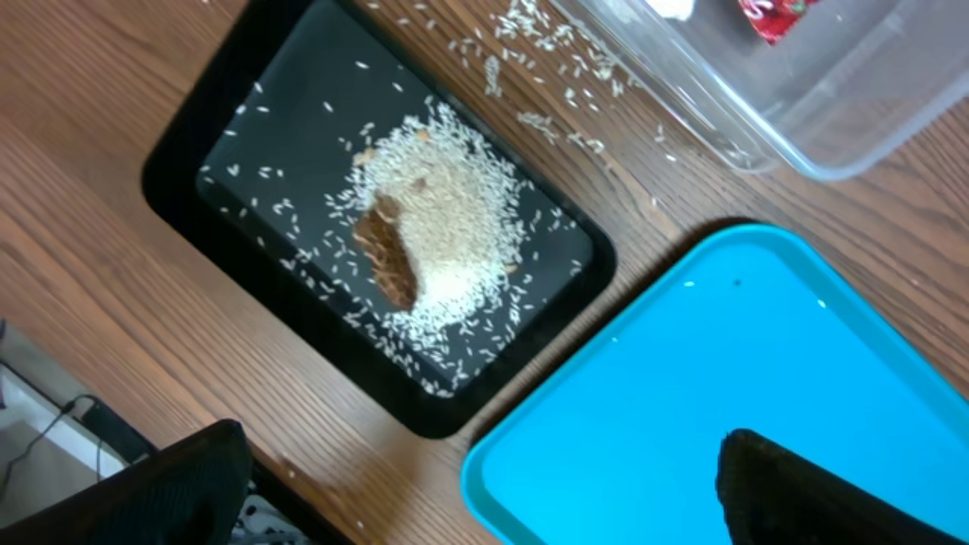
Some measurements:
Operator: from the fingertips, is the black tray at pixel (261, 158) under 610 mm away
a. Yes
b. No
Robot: a
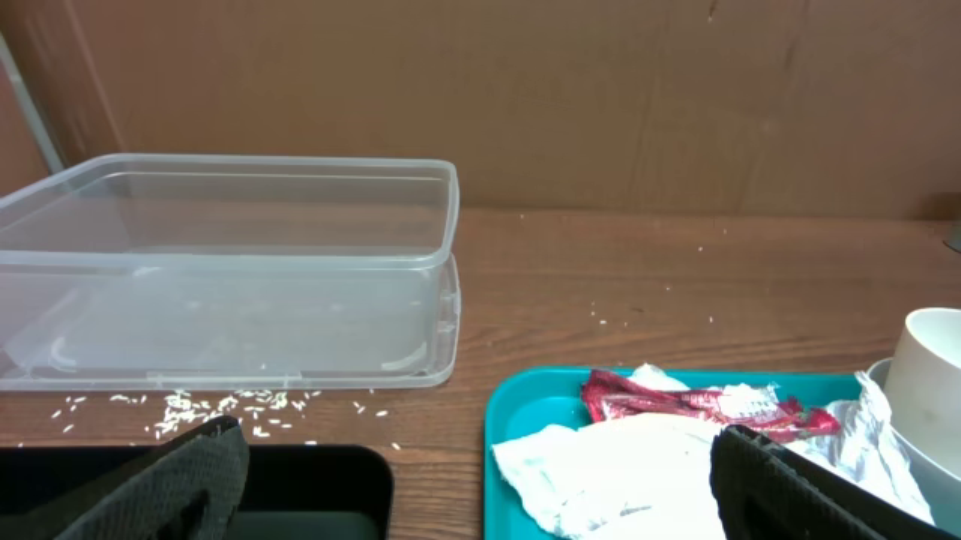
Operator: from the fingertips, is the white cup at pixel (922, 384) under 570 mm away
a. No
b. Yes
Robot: b
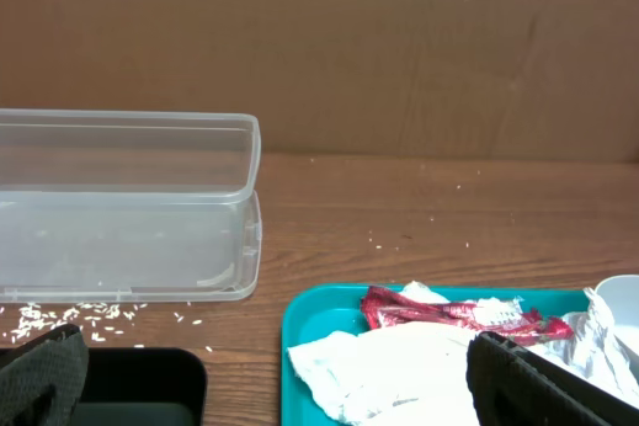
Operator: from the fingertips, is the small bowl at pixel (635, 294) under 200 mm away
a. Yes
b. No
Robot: b
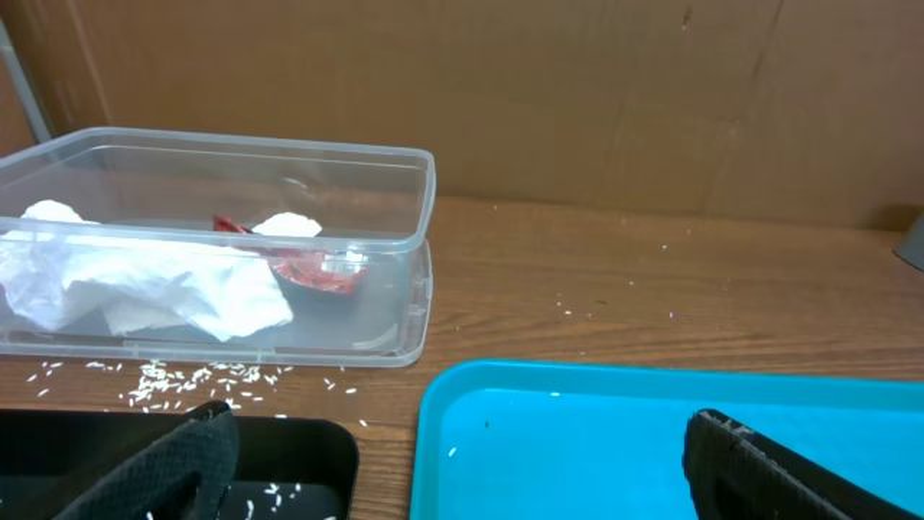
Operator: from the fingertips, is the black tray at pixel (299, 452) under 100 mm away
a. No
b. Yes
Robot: a
